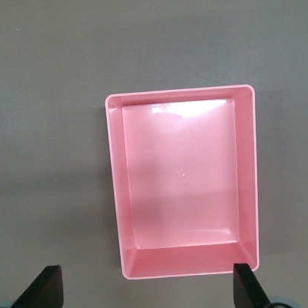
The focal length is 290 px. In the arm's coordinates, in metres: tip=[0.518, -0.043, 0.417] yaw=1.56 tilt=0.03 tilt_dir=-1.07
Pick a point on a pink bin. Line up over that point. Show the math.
Pink bin: at (181, 182)
Spot straight below the gripper: (165, 166)
Gap right in the picture ≈ 0.029 m
Gap up in the picture ≈ -0.034 m
Picture right, in the arm's axes = (cos(yaw), sin(yaw)) = (cos(1.56), sin(1.56)) = (0.011, 1.000)
Picture up, in the arm's axes = (-sin(yaw), cos(yaw)) = (-1.000, 0.011)
Move = gap right × picture right + gap up × picture up = 0.029 × (0.011, 1.000) + (-0.034) × (-1.000, 0.011) = (0.034, 0.029) m
Goal = tip + move = (0.518, -0.043) + (0.034, 0.029) = (0.552, -0.014) m
Length of the move = √(0.034² + 0.029²) = 0.045 m
Lined up to begin with (within 0.02 m)? 0.045 ≥ 0.02, so no
